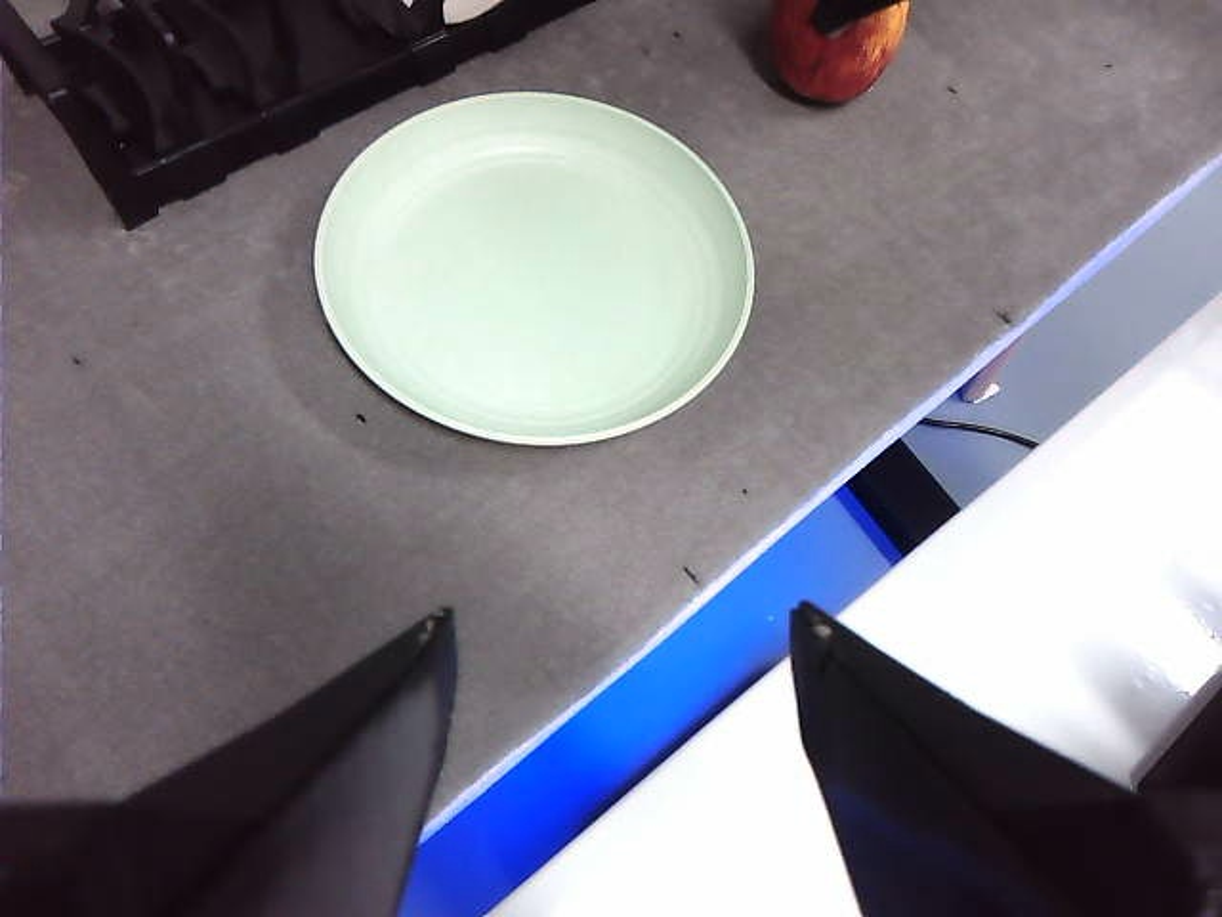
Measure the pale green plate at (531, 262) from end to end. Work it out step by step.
Physical span ≈ 19.8 cm
Edge pixels: (316, 269), (751, 269)
Span in the image = 751 - 316 = 435 px
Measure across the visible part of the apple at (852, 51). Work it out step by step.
Physical span ≈ 6.4 cm
Edge pixels: (774, 51), (896, 51)
Span in the image = 896 - 774 = 122 px
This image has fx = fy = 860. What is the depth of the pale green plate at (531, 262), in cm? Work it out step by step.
Depth = focal length · physical span / span in the image = 860 · 19.8 / 435 = 39.1 cm
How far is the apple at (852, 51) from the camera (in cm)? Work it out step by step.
Depth = focal length · physical span / span in the image = 860 · 6.4 / 122 = 45.1 cm
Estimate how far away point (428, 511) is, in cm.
36.6
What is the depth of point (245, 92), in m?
0.43
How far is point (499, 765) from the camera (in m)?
0.33
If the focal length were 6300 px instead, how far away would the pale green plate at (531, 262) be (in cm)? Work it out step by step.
Depth = focal length · physical span / span in the image = 6300 · 19.8 / 435 = 286.8 cm
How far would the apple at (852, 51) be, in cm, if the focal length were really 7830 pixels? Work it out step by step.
Depth = focal length · physical span / span in the image = 7830 · 6.4 / 122 = 410.8 cm
